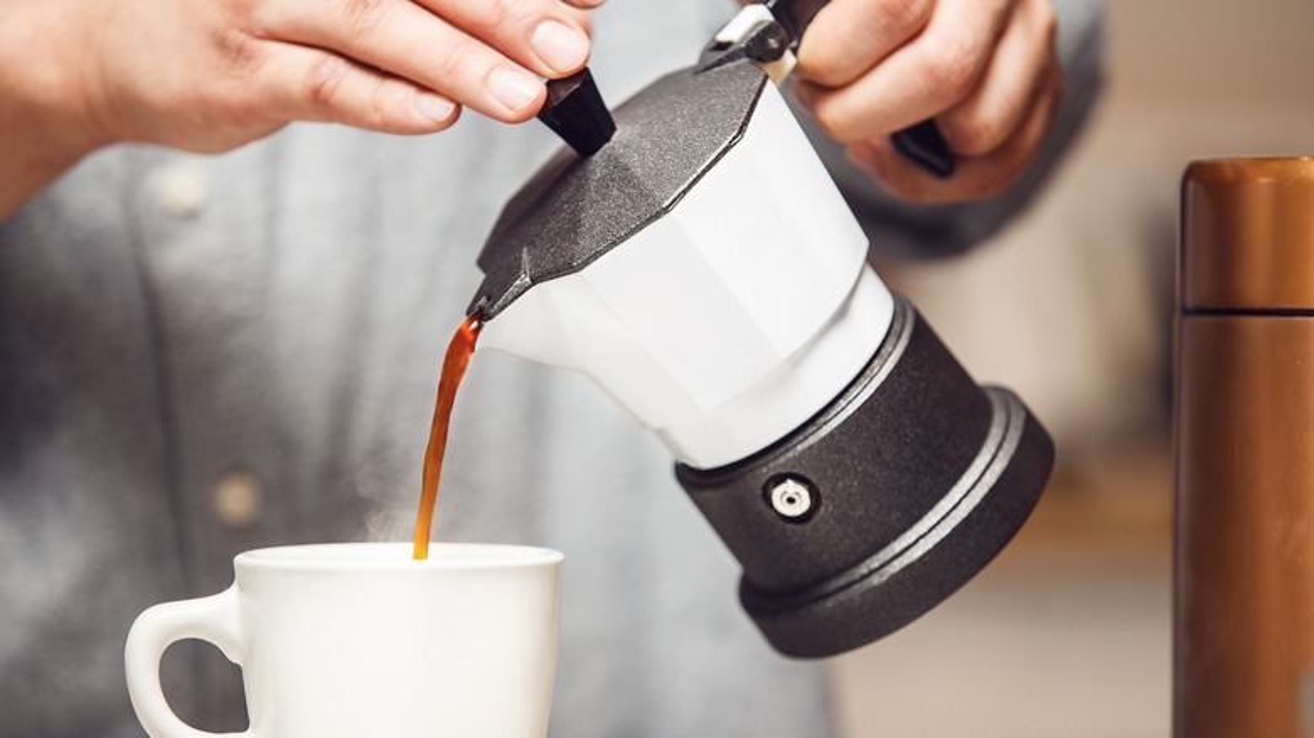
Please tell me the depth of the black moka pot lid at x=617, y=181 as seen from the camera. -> ~0.543 m.
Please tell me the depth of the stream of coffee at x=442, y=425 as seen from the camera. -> ~0.567 m.
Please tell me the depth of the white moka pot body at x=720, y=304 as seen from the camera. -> ~0.548 m.
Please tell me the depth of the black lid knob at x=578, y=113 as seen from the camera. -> ~0.555 m.
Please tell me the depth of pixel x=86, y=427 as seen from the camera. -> ~0.811 m.
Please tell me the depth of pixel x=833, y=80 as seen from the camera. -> ~0.650 m.
